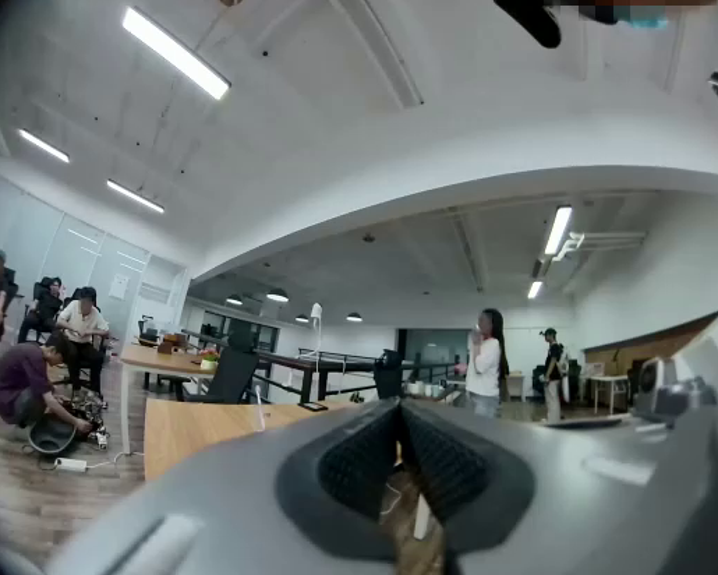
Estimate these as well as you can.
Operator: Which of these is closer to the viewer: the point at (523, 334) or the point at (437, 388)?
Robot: point at (437, 388)
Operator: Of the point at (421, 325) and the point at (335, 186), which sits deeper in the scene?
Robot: point at (421, 325)
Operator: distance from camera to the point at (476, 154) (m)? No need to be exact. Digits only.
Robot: 1.1
